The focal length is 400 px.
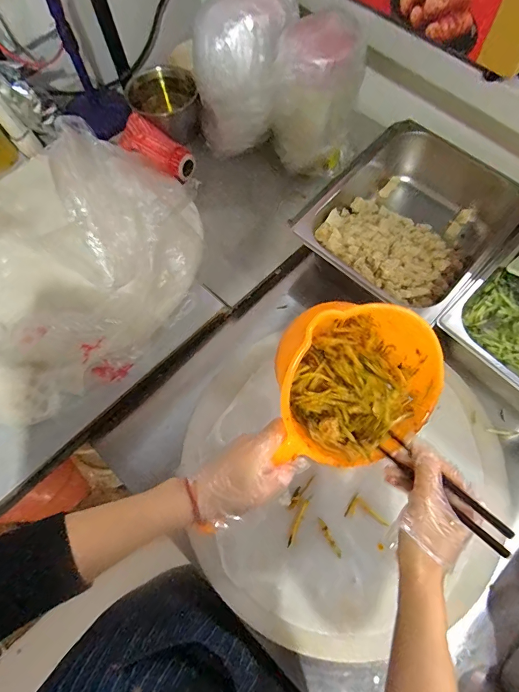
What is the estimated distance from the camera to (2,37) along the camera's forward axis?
2.506ft

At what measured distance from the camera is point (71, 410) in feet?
1.981

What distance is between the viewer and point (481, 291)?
2.145 ft

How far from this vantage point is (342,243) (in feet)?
2.104

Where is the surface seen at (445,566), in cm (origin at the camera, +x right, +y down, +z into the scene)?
(16.6, 19.7, 33.5)

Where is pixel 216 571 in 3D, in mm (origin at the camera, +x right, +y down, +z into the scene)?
(-56, 301, 518)

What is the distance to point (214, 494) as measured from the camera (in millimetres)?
371

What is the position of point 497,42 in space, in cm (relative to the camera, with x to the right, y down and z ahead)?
(28.9, -36.5, 47.9)

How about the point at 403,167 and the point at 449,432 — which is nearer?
the point at 449,432

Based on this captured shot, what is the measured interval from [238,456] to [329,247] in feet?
1.288

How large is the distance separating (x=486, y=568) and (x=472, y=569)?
0.019 m

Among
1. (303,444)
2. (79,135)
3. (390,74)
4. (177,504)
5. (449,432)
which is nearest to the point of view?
(177,504)

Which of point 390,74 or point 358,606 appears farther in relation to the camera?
point 390,74

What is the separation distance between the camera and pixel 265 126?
72.4 centimetres

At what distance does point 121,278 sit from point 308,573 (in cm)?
45.9

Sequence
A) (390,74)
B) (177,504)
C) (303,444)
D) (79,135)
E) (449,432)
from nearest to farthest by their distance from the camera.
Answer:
(177,504) < (303,444) < (79,135) < (449,432) < (390,74)

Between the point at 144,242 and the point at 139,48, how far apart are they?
48.3cm

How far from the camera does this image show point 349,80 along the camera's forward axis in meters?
0.607

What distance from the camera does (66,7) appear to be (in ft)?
2.354

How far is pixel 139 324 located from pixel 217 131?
1.289 feet

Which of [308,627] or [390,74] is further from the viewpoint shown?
[390,74]

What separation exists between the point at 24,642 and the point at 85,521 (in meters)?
0.421

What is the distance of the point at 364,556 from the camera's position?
0.516m
